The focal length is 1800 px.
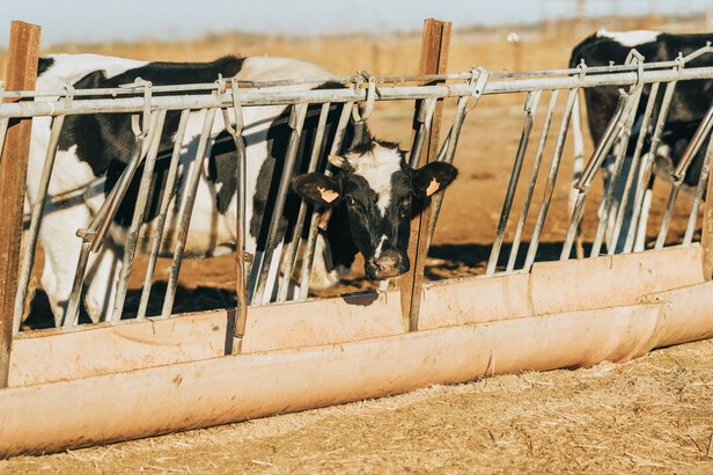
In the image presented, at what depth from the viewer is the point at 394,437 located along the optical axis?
8.11 metres

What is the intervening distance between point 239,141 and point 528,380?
2.24m

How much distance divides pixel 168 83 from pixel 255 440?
11.7ft

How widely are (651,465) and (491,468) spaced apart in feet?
2.24

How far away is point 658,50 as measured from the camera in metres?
15.0

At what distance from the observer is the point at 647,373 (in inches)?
389

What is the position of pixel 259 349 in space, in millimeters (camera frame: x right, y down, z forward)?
(-457, 528, 8532)

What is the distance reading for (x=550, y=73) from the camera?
964cm

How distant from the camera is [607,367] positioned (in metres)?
9.99

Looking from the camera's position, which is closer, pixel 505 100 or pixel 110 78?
pixel 110 78

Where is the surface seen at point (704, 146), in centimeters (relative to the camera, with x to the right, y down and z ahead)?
(282, -74, 1466)

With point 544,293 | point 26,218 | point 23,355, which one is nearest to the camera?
point 23,355

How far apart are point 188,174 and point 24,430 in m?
3.47

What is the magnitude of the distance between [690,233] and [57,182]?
3922mm

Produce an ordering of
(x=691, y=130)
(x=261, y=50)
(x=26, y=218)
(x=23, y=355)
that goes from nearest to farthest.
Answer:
(x=23, y=355) < (x=26, y=218) < (x=691, y=130) < (x=261, y=50)

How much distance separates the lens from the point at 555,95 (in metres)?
9.71

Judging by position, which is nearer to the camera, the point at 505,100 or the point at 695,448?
the point at 695,448

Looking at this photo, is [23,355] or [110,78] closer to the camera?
[23,355]

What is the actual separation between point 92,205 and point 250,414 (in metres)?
3.21

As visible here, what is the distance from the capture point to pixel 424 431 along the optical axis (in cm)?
820

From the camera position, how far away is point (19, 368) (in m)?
7.58

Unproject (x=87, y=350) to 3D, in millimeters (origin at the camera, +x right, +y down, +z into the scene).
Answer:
(-1175, 493, 7875)

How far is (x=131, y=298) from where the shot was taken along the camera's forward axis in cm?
1441
